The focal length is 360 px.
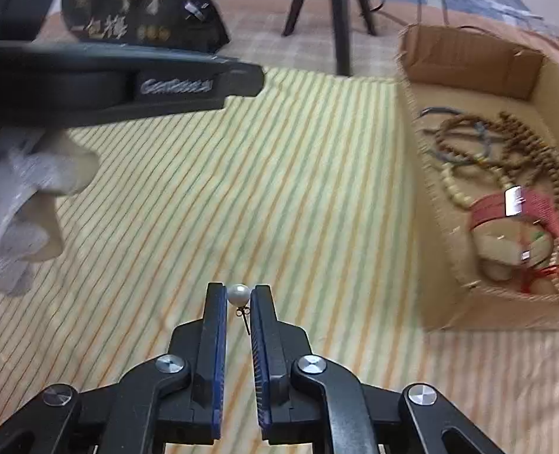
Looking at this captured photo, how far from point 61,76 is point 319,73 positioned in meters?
0.32

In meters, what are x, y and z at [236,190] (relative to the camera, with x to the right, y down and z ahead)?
(-0.030, -0.026, 0.252)

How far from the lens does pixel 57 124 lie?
7.2 centimetres

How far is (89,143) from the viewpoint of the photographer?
0.970 feet

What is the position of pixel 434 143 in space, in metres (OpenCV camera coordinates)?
(0.124, -0.063, 0.263)

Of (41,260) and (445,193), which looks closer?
(41,260)

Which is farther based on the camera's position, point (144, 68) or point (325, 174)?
point (325, 174)

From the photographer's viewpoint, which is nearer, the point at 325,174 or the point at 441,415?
the point at 441,415

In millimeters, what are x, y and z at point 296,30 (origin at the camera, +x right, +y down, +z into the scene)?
(27, -246, 410)

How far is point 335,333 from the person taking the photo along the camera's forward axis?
0.19 metres

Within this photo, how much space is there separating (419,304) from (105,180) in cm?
24.6

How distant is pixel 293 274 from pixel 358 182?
0.08 m

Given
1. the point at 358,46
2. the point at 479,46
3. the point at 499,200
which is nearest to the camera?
the point at 499,200

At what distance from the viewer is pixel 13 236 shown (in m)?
0.10

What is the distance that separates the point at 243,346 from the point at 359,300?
69mm

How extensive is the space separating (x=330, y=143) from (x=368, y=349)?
0.519 ft

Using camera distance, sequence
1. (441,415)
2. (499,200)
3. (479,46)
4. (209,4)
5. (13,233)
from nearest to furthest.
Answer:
(441,415) → (13,233) → (499,200) → (479,46) → (209,4)

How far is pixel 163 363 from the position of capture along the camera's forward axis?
7.7 centimetres

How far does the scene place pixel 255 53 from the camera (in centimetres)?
37.6

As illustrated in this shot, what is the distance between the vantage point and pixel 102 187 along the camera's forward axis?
0.859 feet

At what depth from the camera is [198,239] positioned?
229mm

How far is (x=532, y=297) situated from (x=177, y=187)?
0.765 ft

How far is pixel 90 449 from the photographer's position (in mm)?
58
